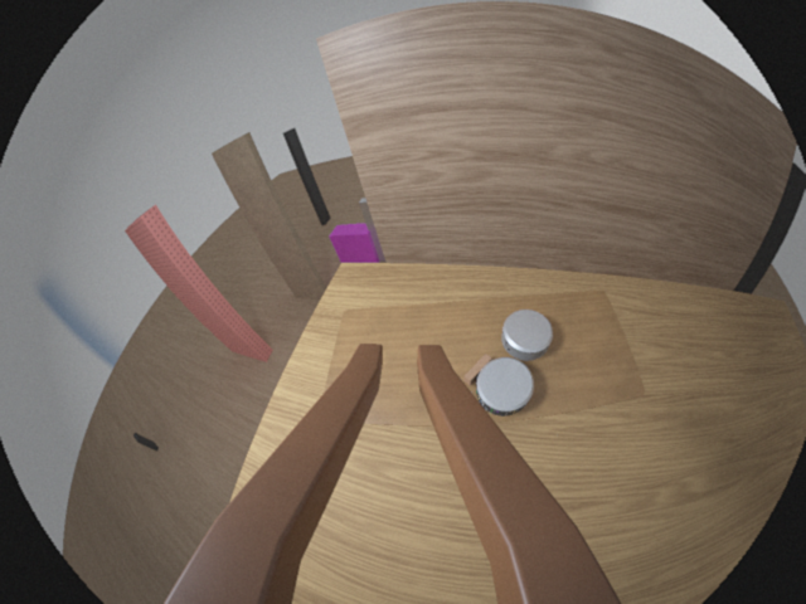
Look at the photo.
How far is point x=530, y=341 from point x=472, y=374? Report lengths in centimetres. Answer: 10
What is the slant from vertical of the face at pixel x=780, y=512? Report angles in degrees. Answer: 90
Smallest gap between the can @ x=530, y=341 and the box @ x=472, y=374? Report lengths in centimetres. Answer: 3
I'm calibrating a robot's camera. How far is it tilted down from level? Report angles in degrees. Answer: 47
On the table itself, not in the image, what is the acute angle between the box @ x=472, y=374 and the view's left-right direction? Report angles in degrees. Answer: 41
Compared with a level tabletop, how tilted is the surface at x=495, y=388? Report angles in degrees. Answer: 0
